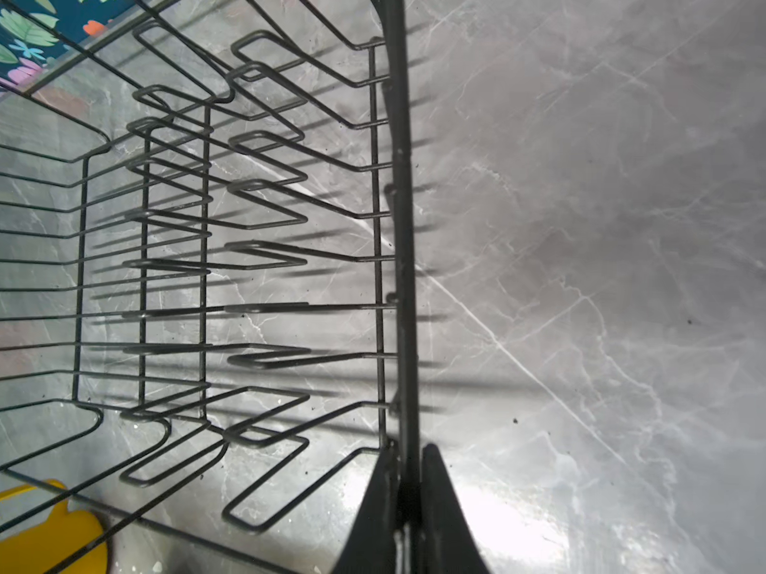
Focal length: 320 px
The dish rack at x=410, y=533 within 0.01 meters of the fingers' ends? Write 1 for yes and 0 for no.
0

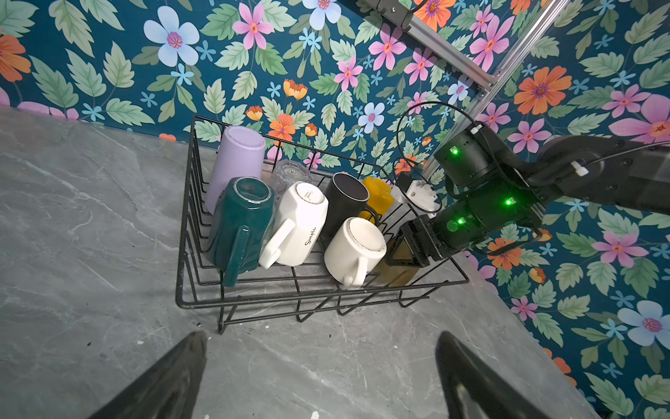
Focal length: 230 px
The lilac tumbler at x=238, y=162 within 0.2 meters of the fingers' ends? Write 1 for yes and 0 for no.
0

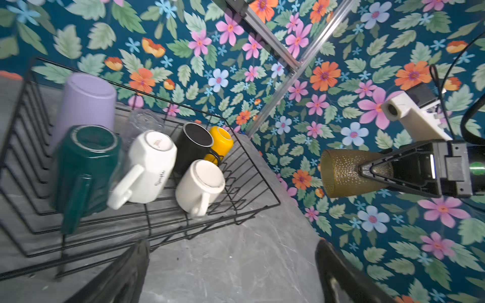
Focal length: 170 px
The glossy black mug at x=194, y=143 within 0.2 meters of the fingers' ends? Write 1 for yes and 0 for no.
0

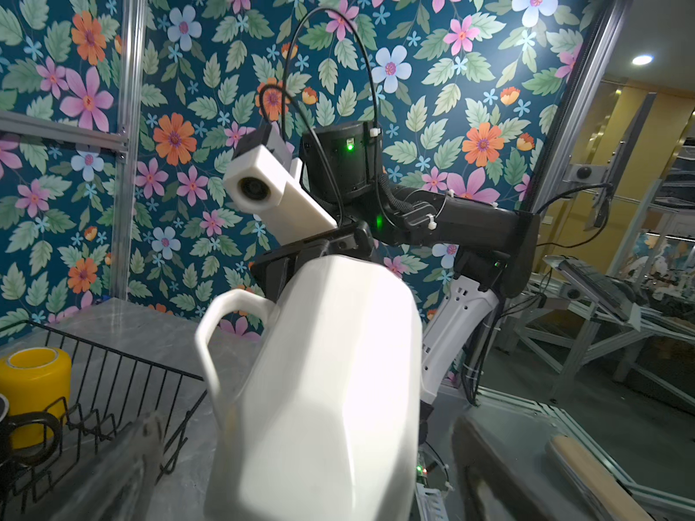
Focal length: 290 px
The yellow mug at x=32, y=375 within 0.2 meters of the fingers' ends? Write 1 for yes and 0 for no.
0

